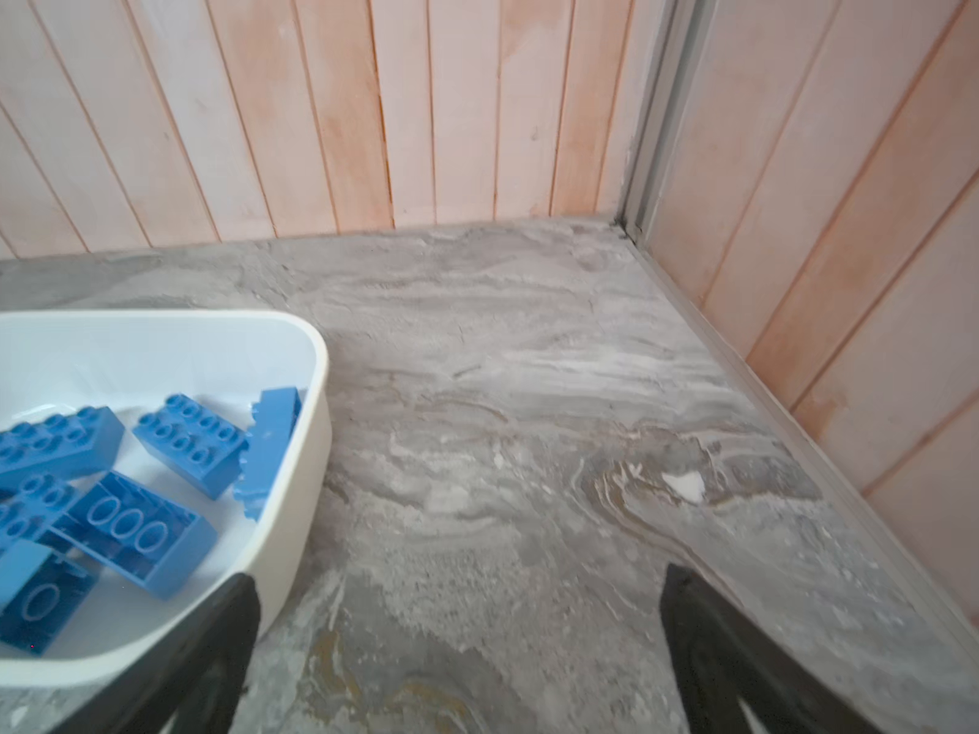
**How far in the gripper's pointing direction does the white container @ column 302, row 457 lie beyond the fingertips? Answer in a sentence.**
Moving straight along its axis, the tool tip reaches the level of the white container @ column 302, row 457 after 7.6cm.

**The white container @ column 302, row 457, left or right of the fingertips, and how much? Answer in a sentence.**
Lining my fingers up with the white container @ column 302, row 457 takes a sideways move of 6.1cm to the left.

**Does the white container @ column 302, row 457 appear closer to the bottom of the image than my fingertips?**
No.

